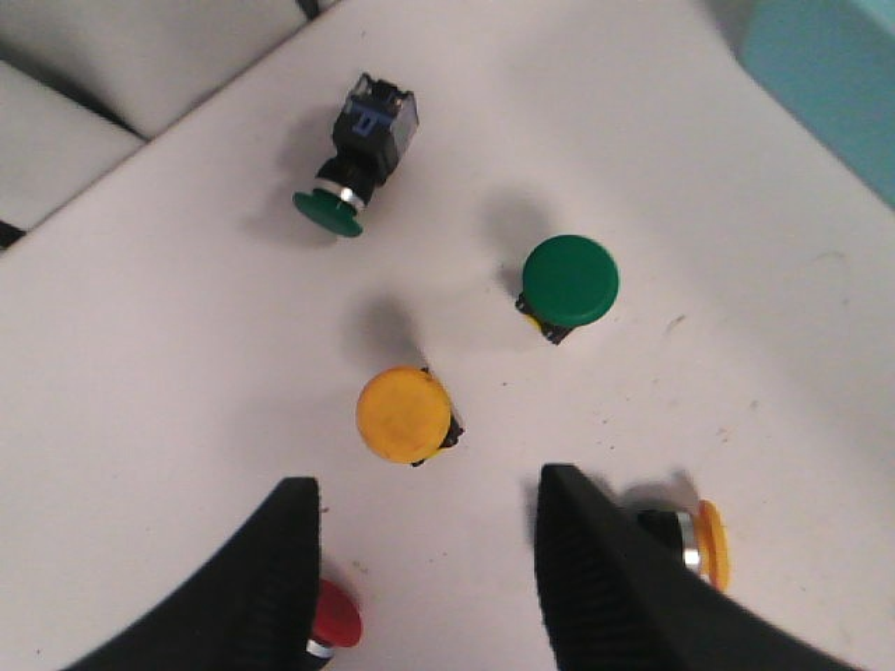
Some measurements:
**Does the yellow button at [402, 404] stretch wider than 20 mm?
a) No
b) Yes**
b

